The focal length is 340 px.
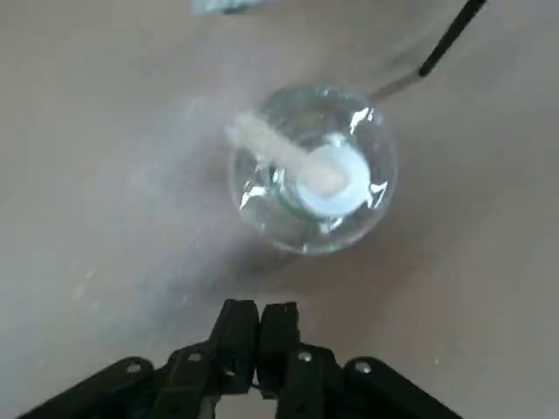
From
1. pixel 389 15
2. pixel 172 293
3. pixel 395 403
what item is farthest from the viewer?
pixel 172 293

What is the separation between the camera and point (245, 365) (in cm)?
10.7

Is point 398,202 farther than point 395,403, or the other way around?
point 398,202

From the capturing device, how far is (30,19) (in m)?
0.181

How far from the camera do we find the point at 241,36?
183 mm

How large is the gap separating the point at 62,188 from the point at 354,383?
0.637ft

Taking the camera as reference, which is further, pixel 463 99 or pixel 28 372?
pixel 28 372

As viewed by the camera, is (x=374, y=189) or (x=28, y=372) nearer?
(x=374, y=189)

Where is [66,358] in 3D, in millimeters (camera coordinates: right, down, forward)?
(-142, 96, 221)

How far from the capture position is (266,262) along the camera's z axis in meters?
0.209

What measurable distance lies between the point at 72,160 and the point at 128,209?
0.042 m

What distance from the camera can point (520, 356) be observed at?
222mm

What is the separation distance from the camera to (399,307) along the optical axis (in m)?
0.215

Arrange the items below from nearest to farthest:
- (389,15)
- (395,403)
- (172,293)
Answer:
(395,403)
(389,15)
(172,293)

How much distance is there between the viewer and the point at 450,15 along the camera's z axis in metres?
0.181

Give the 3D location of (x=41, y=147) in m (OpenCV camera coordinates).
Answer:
(-0.140, -0.038, 0.194)

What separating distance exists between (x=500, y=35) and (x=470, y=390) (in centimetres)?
22.3

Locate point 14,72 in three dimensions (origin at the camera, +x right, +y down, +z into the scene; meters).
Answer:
(-0.149, -0.078, 0.186)

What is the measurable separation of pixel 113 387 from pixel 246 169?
0.430ft

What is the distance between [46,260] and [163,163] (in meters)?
0.097

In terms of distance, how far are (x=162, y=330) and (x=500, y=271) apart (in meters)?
0.218

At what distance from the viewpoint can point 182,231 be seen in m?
0.205

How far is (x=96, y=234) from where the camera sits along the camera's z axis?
0.671 feet
